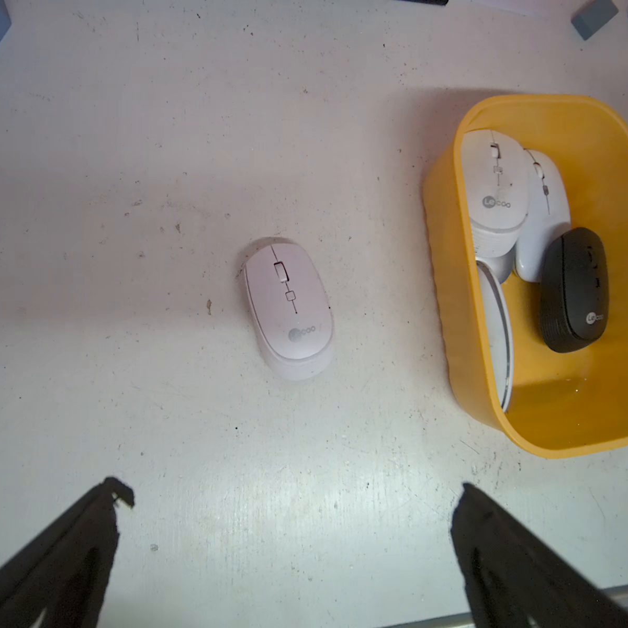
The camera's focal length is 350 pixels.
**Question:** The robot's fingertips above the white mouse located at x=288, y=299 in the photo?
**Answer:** No.

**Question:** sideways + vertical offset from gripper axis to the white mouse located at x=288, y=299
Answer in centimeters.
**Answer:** The alignment correction needed for the white mouse located at x=288, y=299 in the tool frame is 0.4 cm to the right and 2.2 cm down.

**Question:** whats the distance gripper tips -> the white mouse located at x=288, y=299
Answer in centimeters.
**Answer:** Around 17.1 cm to the white mouse located at x=288, y=299.

